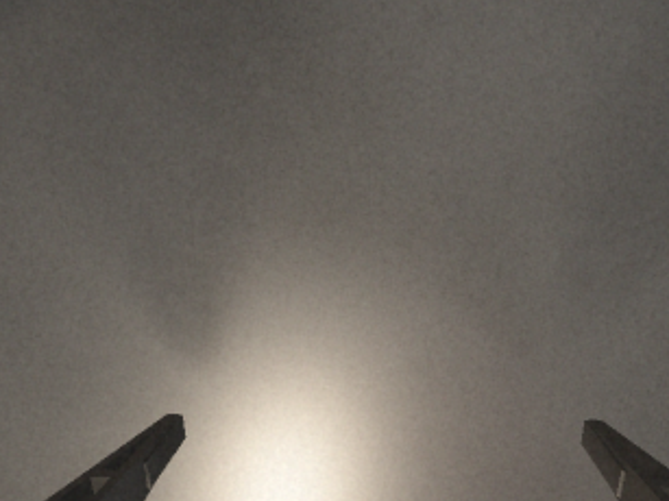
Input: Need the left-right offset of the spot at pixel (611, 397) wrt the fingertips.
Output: 8 cm to the right
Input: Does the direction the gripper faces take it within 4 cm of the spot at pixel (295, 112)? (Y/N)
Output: N
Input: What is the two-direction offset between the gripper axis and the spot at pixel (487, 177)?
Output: 3 cm to the right; 7 cm up
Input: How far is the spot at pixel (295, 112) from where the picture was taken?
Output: Approx. 11 cm
